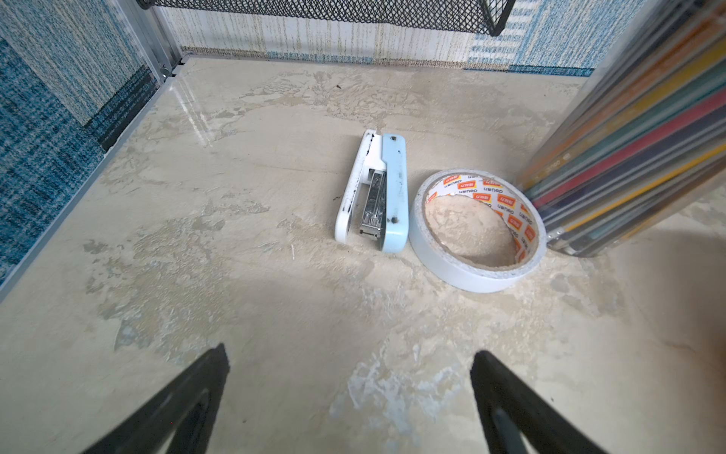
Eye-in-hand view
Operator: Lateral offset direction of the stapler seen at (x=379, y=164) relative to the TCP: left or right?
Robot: right
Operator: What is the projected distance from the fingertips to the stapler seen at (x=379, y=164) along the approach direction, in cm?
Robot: 13.6 cm
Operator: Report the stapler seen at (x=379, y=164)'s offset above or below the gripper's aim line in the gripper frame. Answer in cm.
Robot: up by 3.4 cm
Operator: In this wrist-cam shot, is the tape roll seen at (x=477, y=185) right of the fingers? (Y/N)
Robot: Y
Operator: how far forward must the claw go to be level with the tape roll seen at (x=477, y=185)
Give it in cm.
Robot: 13.6 cm
